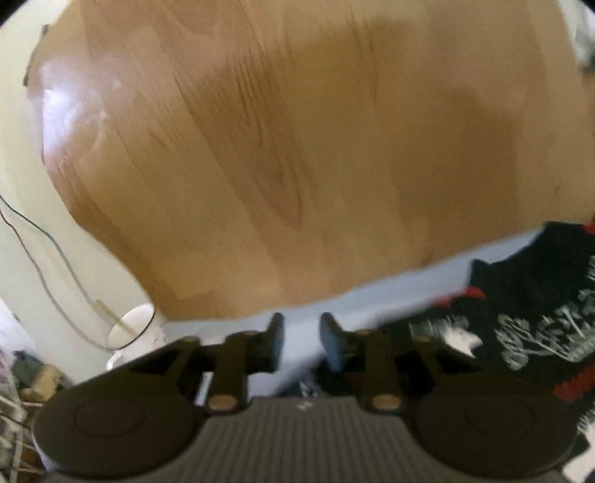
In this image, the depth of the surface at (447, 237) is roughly 13.7 in.
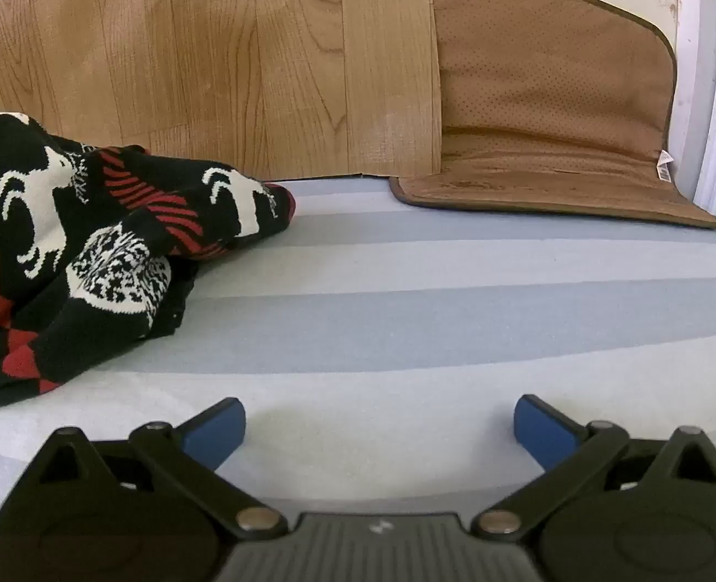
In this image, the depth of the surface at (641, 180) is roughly 16.6 in.
